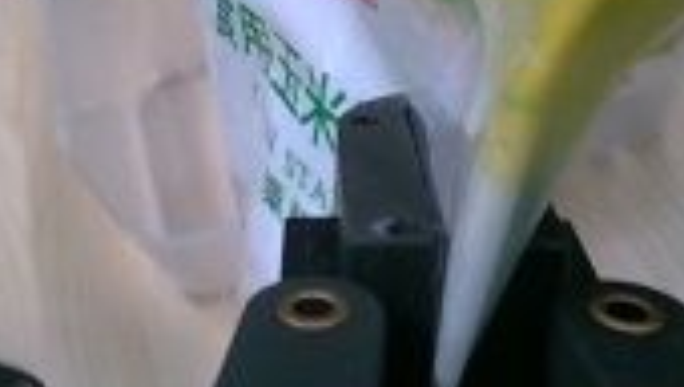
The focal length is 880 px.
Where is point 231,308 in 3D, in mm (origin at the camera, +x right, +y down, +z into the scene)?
(-42, 43, 340)

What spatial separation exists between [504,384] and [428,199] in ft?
0.06

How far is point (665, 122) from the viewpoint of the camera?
14.35 inches

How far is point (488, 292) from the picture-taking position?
3.04 inches

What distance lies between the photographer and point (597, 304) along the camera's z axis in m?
0.07

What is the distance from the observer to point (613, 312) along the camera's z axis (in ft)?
0.24

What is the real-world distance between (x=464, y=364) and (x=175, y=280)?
264 mm

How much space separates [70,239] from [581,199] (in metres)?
0.21

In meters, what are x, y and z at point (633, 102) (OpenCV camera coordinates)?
(0.113, -0.036, 0.339)

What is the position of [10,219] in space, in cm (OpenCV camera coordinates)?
(-14.4, 1.1, 38.0)

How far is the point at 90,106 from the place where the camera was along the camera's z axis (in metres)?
0.33

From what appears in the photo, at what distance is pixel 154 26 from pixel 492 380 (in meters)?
0.32

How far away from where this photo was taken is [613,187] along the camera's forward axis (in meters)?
0.35

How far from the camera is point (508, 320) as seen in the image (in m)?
0.08

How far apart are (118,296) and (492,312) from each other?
0.29 m

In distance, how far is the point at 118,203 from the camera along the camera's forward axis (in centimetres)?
31.2

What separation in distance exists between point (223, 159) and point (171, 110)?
38 mm

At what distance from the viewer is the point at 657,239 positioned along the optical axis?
0.33 meters
